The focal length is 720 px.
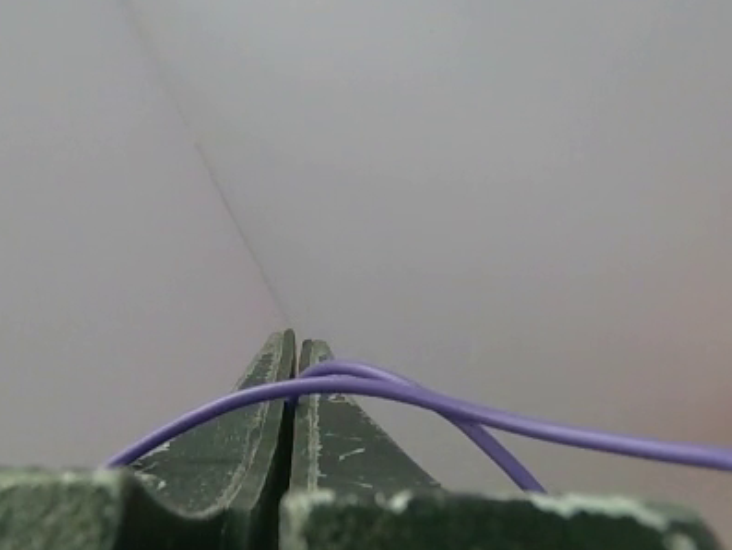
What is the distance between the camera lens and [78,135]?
46.3 centimetres

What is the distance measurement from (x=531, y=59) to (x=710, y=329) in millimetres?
278

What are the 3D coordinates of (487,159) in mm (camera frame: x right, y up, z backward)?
(95, 90, -570)

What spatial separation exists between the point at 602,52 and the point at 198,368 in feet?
1.199

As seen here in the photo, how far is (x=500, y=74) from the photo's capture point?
0.536 meters

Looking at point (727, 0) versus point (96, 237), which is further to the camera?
point (727, 0)

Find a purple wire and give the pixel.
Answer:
(570,434)

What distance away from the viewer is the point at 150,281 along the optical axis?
0.490 metres

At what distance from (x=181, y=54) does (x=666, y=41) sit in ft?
1.175

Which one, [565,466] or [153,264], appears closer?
[153,264]

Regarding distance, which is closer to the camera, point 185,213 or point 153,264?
point 153,264

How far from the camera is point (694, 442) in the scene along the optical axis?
67.4cm

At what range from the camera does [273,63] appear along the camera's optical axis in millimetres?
553

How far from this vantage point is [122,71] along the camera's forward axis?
20.67 inches

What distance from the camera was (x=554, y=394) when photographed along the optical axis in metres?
0.668

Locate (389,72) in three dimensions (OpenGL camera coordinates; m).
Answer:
(0.018, 0.152, -0.545)

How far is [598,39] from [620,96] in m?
0.046

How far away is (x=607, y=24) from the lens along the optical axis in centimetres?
51.0
